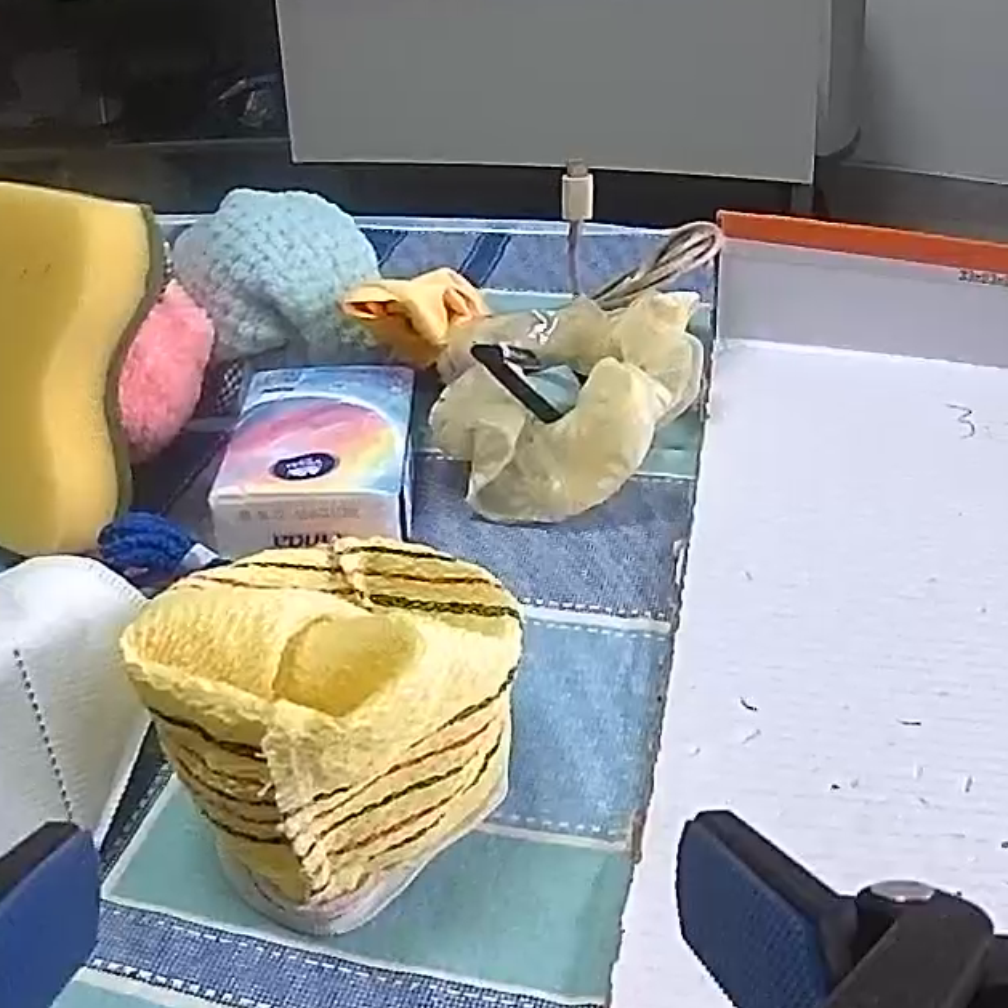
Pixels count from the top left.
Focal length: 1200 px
Moving the yellow cloth located at [330, 697] over to the yellow sponge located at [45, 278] requires a horizontal shift in the frame to the left.
Pushing the yellow cloth located at [330, 697] to the yellow sponge moves it, in depth from the camera, farther
